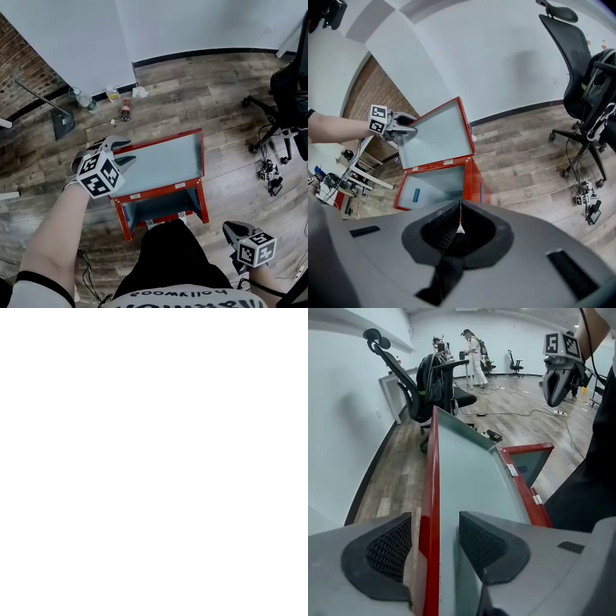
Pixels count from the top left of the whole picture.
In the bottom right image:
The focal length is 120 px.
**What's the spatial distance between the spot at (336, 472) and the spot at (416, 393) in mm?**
~810 millimeters

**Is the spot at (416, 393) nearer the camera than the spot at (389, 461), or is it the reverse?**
the spot at (416, 393)

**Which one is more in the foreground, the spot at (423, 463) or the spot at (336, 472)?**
the spot at (336, 472)

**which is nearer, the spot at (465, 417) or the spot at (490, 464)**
the spot at (490, 464)

